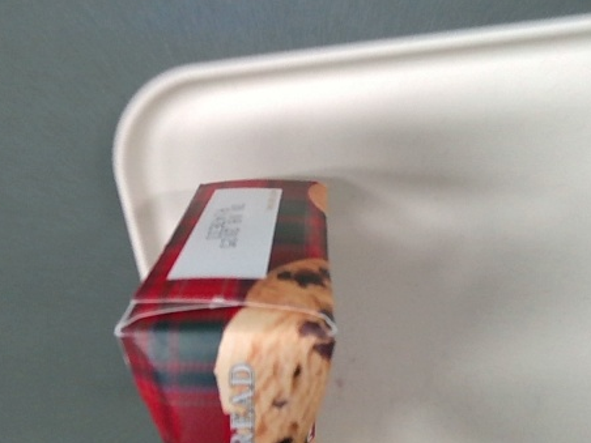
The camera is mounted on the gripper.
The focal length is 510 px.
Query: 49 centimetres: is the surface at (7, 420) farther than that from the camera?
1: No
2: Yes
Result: 1
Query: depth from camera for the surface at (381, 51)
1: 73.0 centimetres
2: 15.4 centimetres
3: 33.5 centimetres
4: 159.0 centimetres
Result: 2
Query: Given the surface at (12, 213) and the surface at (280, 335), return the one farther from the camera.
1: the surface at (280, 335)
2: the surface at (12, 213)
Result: 2
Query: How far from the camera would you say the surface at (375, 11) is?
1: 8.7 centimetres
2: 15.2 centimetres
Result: 2
